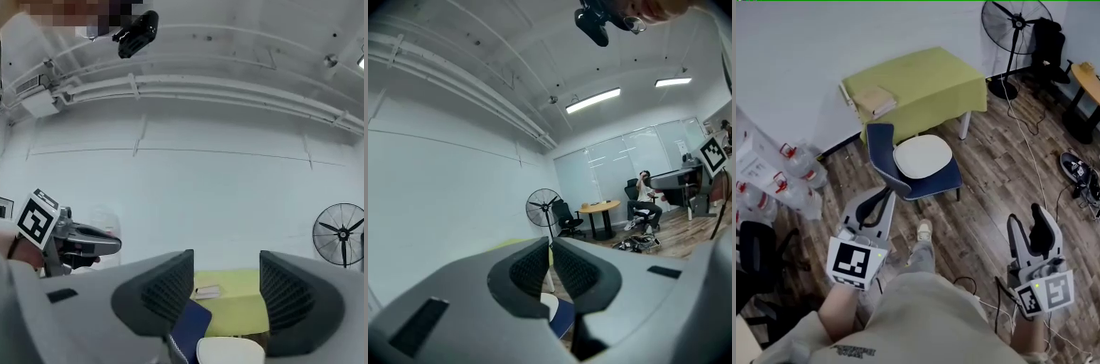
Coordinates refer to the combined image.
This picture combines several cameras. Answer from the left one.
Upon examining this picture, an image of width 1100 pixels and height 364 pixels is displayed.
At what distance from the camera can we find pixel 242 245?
1.414m

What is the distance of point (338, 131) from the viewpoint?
160.3 cm

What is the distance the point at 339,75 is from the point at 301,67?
812 mm

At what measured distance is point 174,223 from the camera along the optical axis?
1.632 m

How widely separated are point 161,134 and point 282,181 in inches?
71.74

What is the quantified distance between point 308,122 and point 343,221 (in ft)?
5.977

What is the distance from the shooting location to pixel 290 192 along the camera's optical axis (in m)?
1.481

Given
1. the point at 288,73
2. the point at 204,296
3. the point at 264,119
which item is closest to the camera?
the point at 204,296

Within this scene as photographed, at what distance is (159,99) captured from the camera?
2307 mm

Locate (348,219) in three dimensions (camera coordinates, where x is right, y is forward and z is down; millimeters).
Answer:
(1949, 915, 472)

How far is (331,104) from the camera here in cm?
147.7

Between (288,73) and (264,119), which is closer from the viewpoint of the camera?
(288,73)

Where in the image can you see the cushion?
(229, 356)

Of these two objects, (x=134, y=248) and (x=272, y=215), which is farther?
(x=134, y=248)

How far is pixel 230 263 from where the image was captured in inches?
54.30

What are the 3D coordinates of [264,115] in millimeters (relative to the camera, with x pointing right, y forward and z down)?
(1286, 1919, -1126)

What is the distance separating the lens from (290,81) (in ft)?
4.971

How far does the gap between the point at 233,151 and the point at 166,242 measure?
4.645 ft
